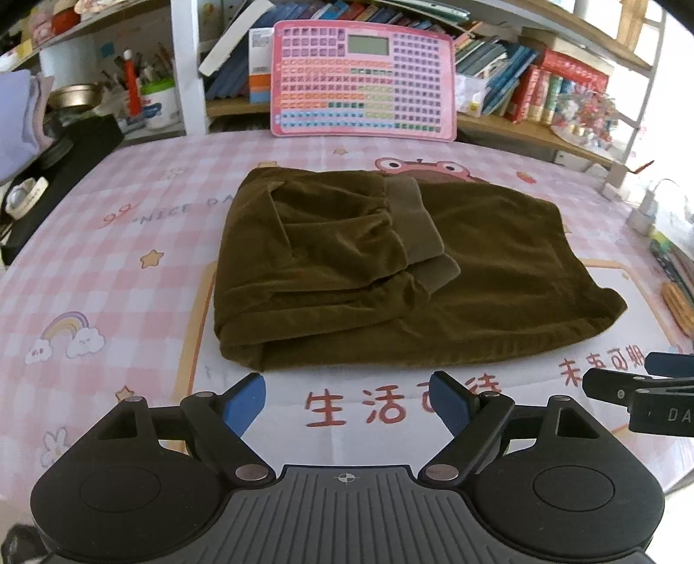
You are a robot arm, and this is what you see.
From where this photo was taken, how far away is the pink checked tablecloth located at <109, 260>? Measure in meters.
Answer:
Approx. 0.26 m.
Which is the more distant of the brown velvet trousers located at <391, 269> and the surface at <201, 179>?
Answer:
The surface at <201, 179>.
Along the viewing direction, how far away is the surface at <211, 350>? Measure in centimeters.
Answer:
Approx. 21 cm.
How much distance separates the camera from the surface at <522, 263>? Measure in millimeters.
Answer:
Approx. 271 mm.
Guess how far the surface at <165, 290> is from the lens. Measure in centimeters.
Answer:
Approx. 24 cm.
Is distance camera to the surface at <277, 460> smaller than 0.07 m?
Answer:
No.
